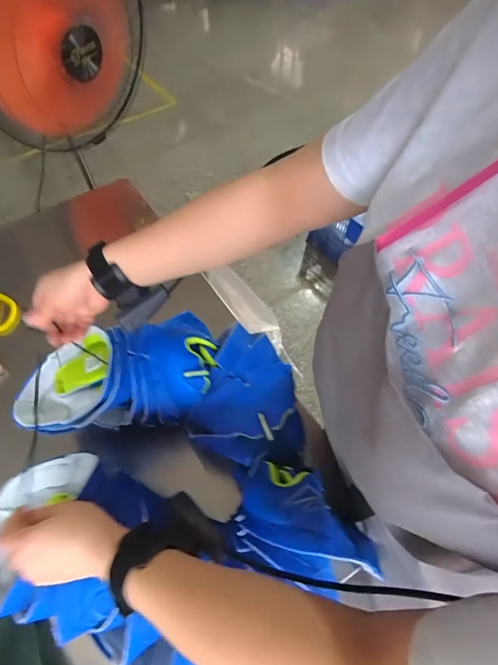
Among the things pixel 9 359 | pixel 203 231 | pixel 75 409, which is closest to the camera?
pixel 203 231

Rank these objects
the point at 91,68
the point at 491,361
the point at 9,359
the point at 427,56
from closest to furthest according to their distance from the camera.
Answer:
the point at 491,361
the point at 427,56
the point at 9,359
the point at 91,68

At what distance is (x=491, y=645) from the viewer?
167 millimetres

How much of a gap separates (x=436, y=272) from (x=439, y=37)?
161 mm

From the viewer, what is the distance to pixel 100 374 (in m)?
0.47

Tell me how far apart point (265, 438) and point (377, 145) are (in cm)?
31.1

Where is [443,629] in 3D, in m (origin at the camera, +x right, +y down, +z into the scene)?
(0.096, 0.148, 0.185)

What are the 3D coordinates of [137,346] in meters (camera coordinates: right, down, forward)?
(-0.160, 0.021, 0.492)

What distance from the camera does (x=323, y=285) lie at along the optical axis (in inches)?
67.86

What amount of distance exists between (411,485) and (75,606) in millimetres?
340

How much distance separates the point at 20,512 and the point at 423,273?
15.57 inches

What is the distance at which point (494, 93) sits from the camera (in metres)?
0.20

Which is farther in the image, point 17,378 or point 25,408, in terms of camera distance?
point 17,378

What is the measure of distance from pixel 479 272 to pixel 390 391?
77 mm

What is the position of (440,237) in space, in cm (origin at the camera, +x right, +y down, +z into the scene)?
(11.1, -5.6, 21.5)

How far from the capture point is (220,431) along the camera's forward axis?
0.44 m

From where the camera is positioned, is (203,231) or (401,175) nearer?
(401,175)

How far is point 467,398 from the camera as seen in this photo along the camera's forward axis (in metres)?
0.18

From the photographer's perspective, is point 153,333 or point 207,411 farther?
point 153,333

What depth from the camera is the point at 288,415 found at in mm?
440

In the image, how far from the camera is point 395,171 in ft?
0.86

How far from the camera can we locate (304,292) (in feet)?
5.65

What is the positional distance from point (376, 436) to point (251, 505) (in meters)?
0.25
